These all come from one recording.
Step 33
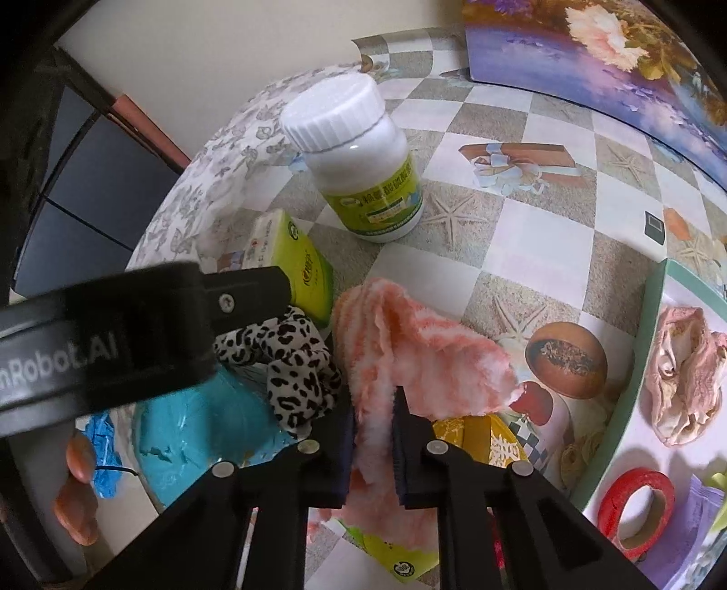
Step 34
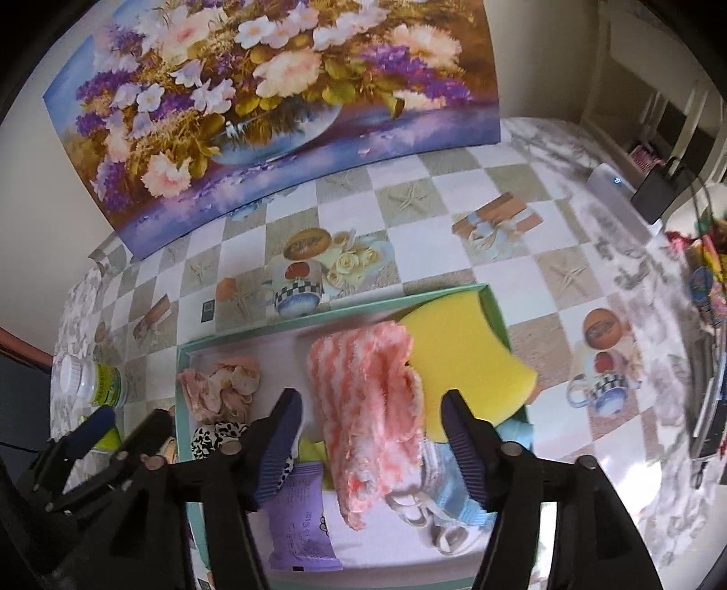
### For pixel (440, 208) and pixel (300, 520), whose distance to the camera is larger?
pixel (440, 208)

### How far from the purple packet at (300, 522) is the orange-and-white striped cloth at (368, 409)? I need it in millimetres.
109mm

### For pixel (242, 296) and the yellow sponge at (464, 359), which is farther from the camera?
pixel (242, 296)

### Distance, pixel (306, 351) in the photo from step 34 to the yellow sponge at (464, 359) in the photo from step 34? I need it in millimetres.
132mm

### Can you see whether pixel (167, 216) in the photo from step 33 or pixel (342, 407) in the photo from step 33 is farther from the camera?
pixel (167, 216) in the photo from step 33

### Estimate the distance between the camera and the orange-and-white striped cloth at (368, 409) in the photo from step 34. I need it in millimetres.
152mm

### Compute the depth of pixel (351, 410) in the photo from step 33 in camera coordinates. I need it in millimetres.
100mm

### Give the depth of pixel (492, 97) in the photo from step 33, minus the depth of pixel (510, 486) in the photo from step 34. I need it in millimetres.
138mm

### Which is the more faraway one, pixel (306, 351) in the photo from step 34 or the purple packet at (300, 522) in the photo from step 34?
pixel (306, 351) in the photo from step 34

